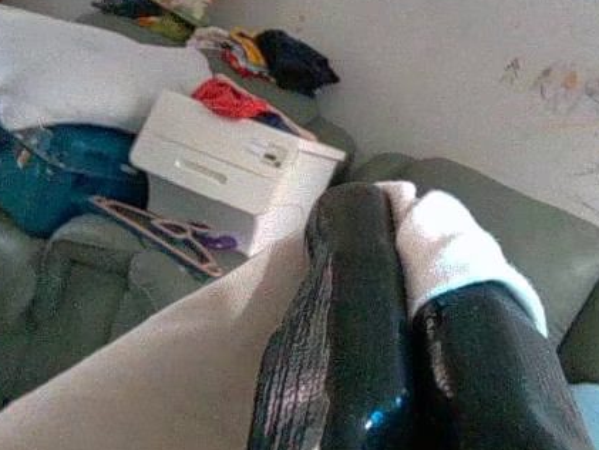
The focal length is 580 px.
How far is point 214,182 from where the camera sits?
1251 millimetres

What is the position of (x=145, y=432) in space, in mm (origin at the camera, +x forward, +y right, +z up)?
(92, -23, -31)

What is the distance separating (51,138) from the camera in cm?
124.6

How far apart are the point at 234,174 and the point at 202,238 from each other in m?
0.15

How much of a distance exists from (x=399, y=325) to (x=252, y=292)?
0.04m

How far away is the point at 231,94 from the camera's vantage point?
4.219 feet

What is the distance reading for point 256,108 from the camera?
125.7 cm

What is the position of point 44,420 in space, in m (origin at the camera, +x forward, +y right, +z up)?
(0.097, -0.040, -0.031)

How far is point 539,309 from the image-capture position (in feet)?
0.23

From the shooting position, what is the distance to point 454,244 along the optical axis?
0.241ft

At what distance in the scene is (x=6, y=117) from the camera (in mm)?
1175

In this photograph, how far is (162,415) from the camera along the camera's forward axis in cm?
9.2

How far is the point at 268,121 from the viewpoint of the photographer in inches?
50.05

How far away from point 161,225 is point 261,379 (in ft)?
3.95

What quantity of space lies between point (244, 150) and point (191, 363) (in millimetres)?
1167

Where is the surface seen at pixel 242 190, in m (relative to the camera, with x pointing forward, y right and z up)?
(1.234, -0.119, 0.075)
